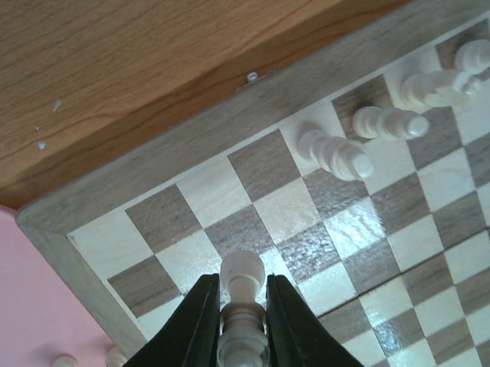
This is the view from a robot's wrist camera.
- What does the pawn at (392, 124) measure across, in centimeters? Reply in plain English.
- A grasp on the pawn at (392, 124) requires a jaw opening of about 1.4 centimeters.
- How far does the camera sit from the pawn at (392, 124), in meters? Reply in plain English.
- Measured from the camera, the pawn at (392, 124) is 0.129 meters away.
